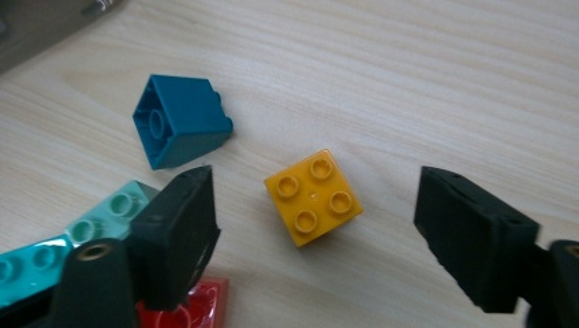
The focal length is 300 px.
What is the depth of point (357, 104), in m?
0.157
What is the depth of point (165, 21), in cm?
17.2
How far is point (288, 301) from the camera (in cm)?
13.2
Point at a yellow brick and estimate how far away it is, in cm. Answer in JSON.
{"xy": [312, 194], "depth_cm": 12.5}
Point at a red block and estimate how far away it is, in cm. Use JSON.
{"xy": [201, 313], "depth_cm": 10.2}
